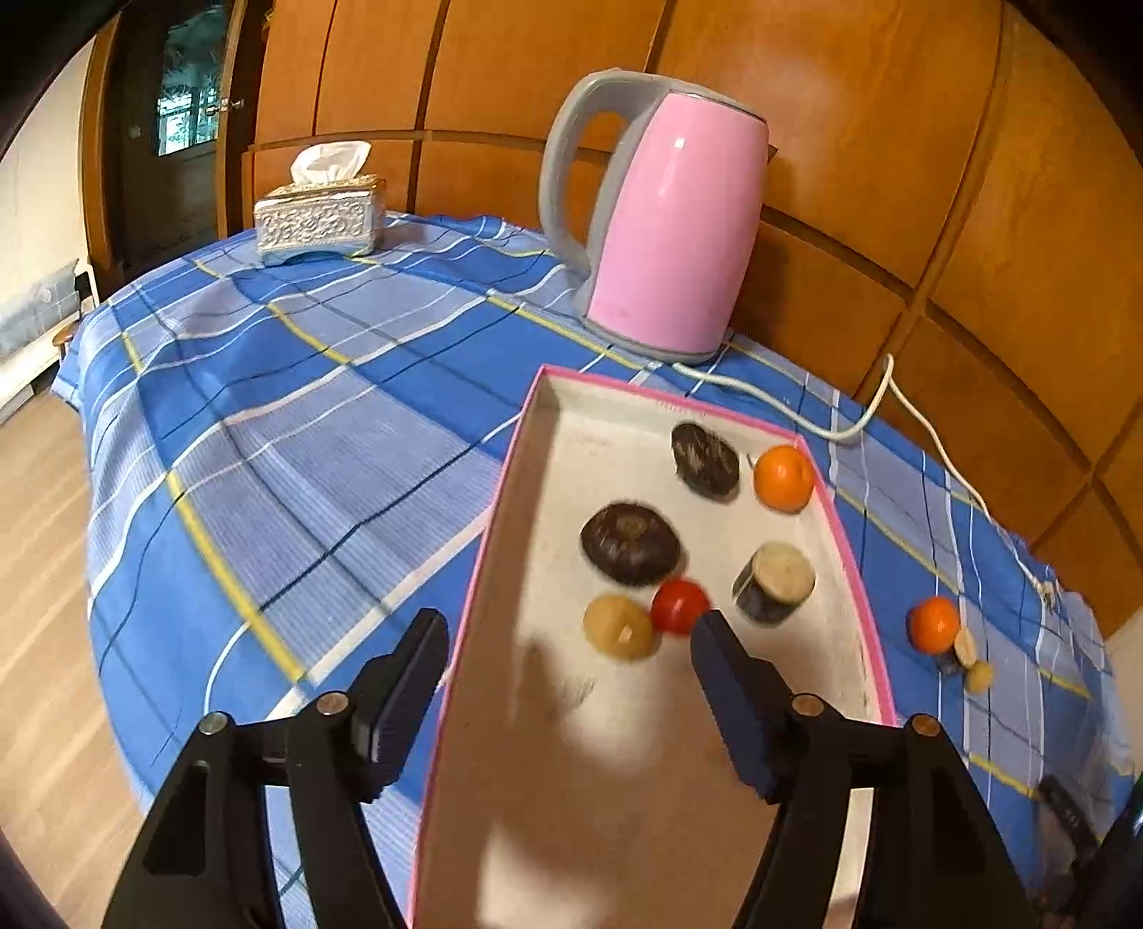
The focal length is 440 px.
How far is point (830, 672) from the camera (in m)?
0.182
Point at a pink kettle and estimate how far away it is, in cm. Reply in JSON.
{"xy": [665, 214], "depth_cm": 27.3}
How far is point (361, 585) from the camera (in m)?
0.172
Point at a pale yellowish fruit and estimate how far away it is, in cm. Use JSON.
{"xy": [618, 627], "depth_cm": 16.0}
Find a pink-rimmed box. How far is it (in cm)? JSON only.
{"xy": [499, 514], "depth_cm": 18.3}
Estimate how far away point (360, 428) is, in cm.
24.1
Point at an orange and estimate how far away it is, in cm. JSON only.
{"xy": [784, 477], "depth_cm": 23.8}
